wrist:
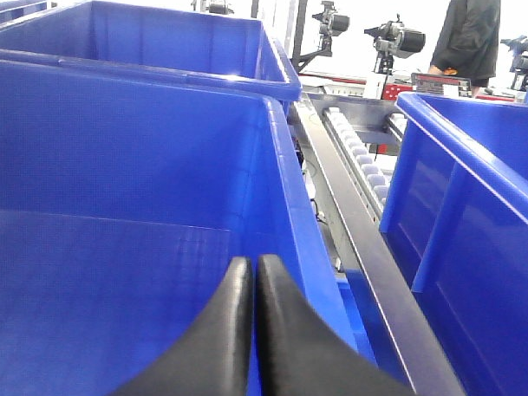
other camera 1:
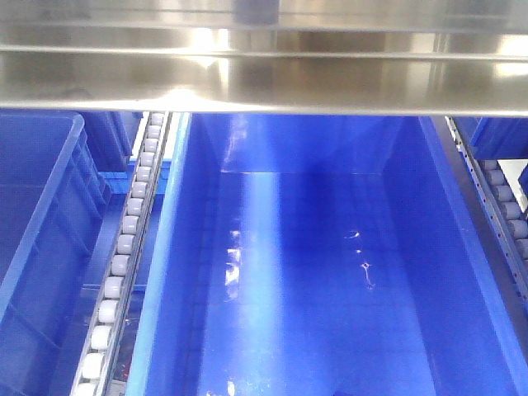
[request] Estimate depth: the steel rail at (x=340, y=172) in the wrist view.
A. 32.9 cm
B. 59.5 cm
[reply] B.
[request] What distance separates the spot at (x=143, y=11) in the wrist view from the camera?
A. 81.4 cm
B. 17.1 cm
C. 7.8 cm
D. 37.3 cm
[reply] A.
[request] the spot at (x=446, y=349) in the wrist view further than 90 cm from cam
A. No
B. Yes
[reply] A.
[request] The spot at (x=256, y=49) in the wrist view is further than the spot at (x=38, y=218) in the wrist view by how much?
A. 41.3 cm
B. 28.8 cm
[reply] A.
